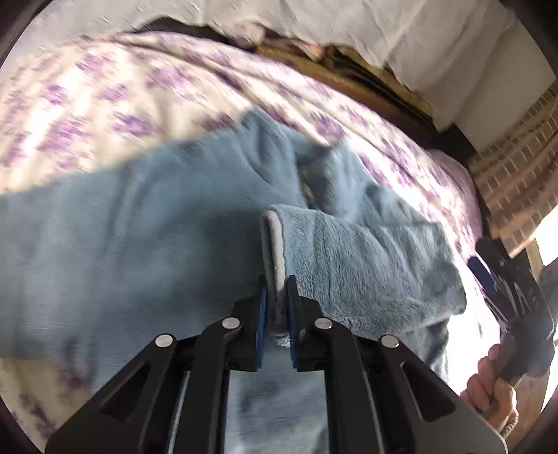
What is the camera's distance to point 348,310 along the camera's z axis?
0.143 metres

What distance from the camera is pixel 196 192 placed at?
13.7cm

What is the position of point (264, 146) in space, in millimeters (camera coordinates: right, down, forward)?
(-10, -70, 170)

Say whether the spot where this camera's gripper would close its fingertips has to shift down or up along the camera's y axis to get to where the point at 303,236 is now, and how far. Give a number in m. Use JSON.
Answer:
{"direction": "up", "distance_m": 0.030}

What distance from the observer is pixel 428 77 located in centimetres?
39.9

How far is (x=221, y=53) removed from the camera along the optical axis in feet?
0.779

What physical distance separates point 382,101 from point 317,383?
668 mm

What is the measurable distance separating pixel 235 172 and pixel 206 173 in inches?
0.89

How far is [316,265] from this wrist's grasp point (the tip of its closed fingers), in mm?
33

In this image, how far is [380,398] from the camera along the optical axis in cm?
4.9

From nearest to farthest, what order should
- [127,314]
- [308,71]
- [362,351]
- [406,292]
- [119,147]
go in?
[362,351], [127,314], [119,147], [406,292], [308,71]

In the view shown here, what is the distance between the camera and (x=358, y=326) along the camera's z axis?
0.464ft

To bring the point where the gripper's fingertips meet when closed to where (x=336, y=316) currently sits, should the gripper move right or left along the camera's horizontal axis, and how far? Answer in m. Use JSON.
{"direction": "right", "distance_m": 0.043}

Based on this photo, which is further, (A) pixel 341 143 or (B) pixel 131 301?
(A) pixel 341 143

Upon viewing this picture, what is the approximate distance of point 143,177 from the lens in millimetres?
126

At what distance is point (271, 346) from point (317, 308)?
4.6 cm

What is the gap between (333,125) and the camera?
26.1 cm

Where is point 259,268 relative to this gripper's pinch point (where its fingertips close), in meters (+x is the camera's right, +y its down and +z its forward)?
(-0.010, -0.011, 0.002)

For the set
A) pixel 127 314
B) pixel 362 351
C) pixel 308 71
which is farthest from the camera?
pixel 308 71

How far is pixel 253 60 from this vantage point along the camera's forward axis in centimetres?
25.1

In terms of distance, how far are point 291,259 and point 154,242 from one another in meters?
0.087

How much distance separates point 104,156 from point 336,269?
0.219 m

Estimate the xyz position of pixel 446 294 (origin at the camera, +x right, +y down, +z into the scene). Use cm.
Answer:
(20.2, 7.7, 18.7)

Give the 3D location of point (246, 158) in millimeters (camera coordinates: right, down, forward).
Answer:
(-24, -57, 163)

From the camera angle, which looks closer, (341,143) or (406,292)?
(406,292)

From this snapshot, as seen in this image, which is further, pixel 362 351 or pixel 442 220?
pixel 442 220

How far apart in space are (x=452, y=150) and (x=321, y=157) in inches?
29.34
